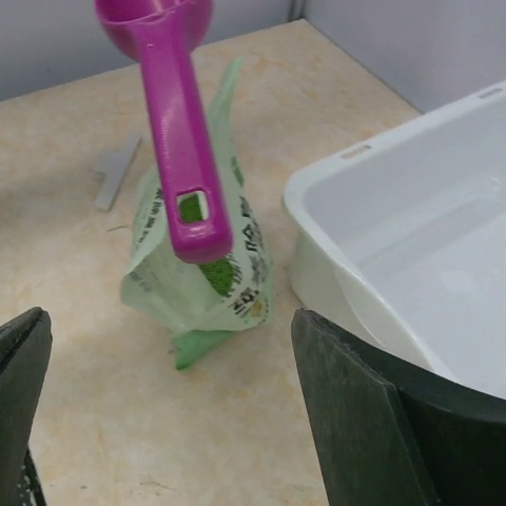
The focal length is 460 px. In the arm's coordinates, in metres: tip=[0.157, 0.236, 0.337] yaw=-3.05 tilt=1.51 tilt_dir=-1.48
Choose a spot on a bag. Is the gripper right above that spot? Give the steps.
Bag: at (207, 299)
Going straight down, the gripper lands at: (167, 496)
Error right in the image ≈ 0.027 m
Error up in the image ≈ 0.107 m
Image right, in the arm's axes = (cos(yaw), sin(yaw)) = (cos(-3.05), sin(-3.05)) = (-0.996, -0.091)
Image up, in the arm's axes = (-sin(yaw), cos(yaw)) = (0.091, -0.996)
Move = error right × image right + error up × image up = 0.027 × (-0.996, -0.091) + 0.107 × (0.091, -0.996) = (-0.017, -0.109) m
New position = tip + move = (0.157, 0.236) + (-0.017, -0.109) = (0.140, 0.127) m
Length of the move = √((-0.017)² + (-0.109)²) = 0.110 m
Lined up (within 0.02 m)? 0.110 ≥ 0.02, so no
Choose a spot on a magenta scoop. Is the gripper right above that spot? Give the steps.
Magenta scoop: at (157, 28)
Going straight down, the gripper lands at: (167, 496)
Error right in the image ≈ -0.009 m
Error up in the image ≈ 0.126 m
Image right, in the arm's axes = (cos(yaw), sin(yaw)) = (cos(-3.05), sin(-3.05)) = (-0.996, -0.091)
Image up, in the arm's axes = (-sin(yaw), cos(yaw)) = (0.091, -0.996)
Move = error right × image right + error up × image up = -0.009 × (-0.996, -0.091) + 0.126 × (0.091, -0.996) = (0.020, -0.125) m
New position = tip + move = (0.157, 0.236) + (0.020, -0.125) = (0.177, 0.111) m
Length of the move = √(0.020² + (-0.125)²) = 0.127 m
Lined up (within 0.02 m)? 0.127 ≥ 0.02, so no
